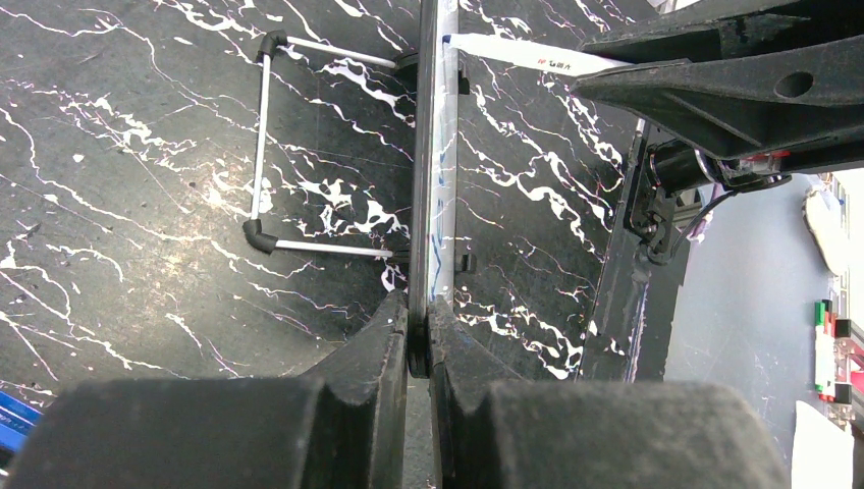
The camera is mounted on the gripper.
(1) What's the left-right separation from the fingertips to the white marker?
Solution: right by 46 mm
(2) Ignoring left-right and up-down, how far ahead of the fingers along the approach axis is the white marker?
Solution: 97 mm
